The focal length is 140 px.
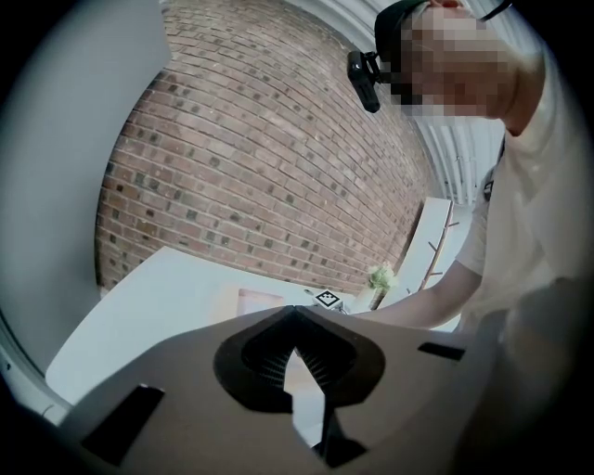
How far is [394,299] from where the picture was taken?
1.149 m

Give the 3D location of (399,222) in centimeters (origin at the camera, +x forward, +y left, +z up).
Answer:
(110.7, -95.4, 14.0)

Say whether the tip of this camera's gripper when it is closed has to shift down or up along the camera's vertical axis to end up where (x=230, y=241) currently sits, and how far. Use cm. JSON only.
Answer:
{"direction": "up", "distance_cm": 3.4}

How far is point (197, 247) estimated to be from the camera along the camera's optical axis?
538 millimetres

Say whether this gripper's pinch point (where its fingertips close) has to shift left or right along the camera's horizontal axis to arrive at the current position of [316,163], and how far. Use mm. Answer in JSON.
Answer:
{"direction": "right", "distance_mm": 100}

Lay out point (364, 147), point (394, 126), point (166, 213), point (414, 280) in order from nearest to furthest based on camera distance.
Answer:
1. point (166, 213)
2. point (364, 147)
3. point (394, 126)
4. point (414, 280)

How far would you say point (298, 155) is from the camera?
1.986 feet

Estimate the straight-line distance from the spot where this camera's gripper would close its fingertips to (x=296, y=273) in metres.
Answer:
0.691

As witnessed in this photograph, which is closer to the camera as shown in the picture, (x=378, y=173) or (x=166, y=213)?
(x=166, y=213)

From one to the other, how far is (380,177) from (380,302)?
1203 mm

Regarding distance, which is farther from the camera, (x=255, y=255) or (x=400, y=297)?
(x=400, y=297)

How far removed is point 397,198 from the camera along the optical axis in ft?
3.318

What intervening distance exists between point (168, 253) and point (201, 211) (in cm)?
22.1

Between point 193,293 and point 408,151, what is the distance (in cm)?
175.9

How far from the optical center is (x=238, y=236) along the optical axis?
23.70 inches

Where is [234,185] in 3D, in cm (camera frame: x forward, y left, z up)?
(53.7, 25.6, 21.9)

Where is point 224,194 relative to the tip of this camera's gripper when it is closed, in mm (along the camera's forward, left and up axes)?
(421, 305, 233)

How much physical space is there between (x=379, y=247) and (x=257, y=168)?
3.484 ft

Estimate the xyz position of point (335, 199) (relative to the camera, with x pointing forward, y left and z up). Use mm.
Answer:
(756, -225, 212)

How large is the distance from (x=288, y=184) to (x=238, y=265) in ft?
1.486

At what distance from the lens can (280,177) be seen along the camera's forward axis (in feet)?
1.983

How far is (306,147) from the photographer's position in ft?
1.995

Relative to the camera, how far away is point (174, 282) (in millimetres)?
342

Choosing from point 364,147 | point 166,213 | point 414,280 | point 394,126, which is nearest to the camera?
point 166,213

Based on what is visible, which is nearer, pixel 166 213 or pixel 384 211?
pixel 166 213

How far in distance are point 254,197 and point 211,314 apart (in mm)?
471

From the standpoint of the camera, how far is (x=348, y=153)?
709mm
